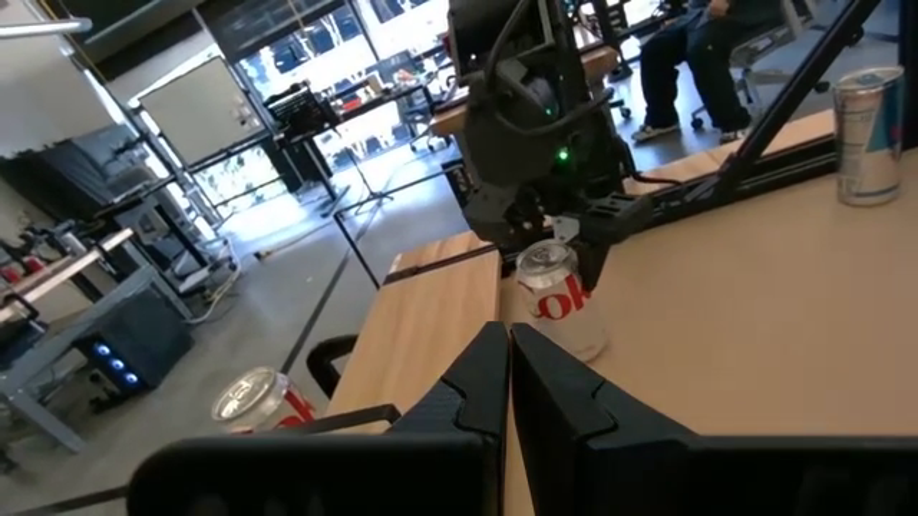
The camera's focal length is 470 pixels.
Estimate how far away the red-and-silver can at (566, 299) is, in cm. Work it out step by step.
Actual size ≈ 5.6 cm
Edge pixels: (532, 313), (587, 292)
Size in the image = √((587 − 532)² + (313 − 292)²) = 59 px
Distance from the camera = focal length × actual size / size in the image = 470 × 5.6 / 59 = 44.6 cm
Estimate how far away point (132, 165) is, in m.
3.42
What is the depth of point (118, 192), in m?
3.23
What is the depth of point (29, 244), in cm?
252.6
